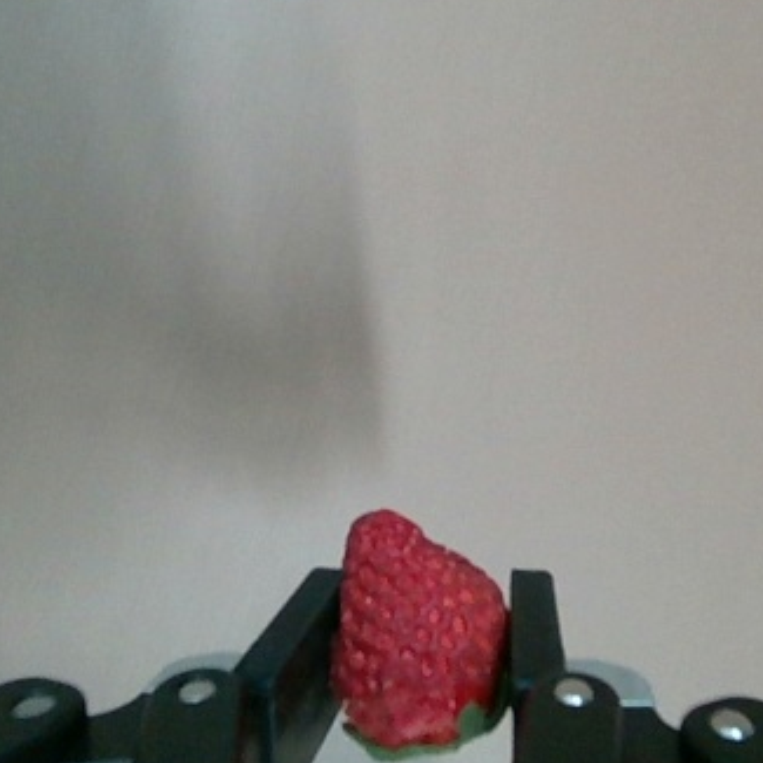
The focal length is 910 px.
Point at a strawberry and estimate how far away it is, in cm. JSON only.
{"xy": [419, 644], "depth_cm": 13.0}
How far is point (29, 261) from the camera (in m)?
0.199
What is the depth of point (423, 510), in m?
0.228
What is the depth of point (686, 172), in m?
0.253
